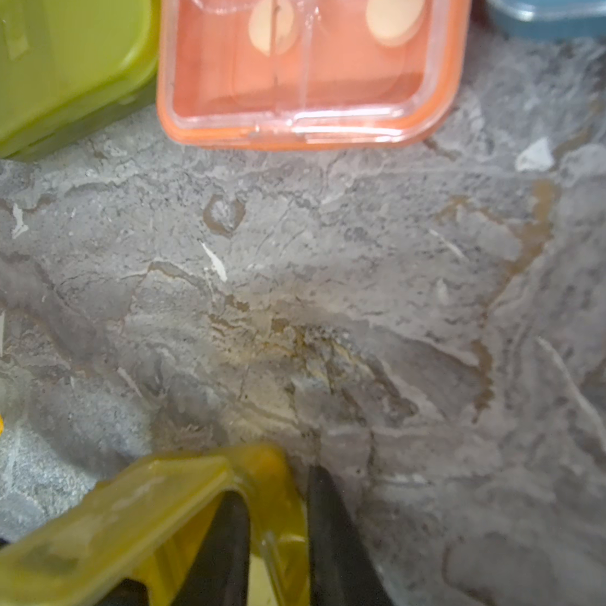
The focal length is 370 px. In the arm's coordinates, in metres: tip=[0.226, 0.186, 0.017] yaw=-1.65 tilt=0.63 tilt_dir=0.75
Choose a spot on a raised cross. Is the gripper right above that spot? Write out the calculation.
Raised cross: at (12, 3)
Where the gripper would land: (286, 489)
Offset right in the image ≈ -0.085 m
Offset up in the image ≈ 0.129 m
Image right, in the arm's axes = (cos(yaw), sin(yaw)) = (cos(-1.65), sin(-1.65)) = (-0.079, -0.997)
Image up, in the arm's axes = (-sin(yaw), cos(yaw)) = (0.997, -0.079)
Move = offset right × image right + offset up × image up = -0.085 × (-0.079, -0.997) + 0.129 × (0.997, -0.079) = (0.135, 0.075) m
New position = tip + move = (0.226, 0.186) + (0.135, 0.075) = (0.361, 0.261) m
Length of the move = √(0.135² + 0.075²) = 0.154 m
Lined up (within 0.02 m)? 0.154 ≥ 0.02, so no
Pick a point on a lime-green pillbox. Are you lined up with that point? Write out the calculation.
Lime-green pillbox: at (51, 44)
Where the gripper would land: (286, 489)
Offset right in the image ≈ -0.069 m
Offset up in the image ≈ 0.114 m
Image right, in the arm's axes = (cos(yaw), sin(yaw)) = (cos(-1.65), sin(-1.65)) = (-0.079, -0.997)
Image up, in the arm's axes = (-sin(yaw), cos(yaw)) = (0.997, -0.079)
Move = offset right × image right + offset up × image up = -0.069 × (-0.079, -0.997) + 0.114 × (0.997, -0.079) = (0.119, 0.060) m
New position = tip + move = (0.226, 0.186) + (0.119, 0.060) = (0.345, 0.246) m
Length of the move = √(0.119² + 0.060²) = 0.133 m
Lined up (within 0.02 m)? 0.133 ≥ 0.02, so no
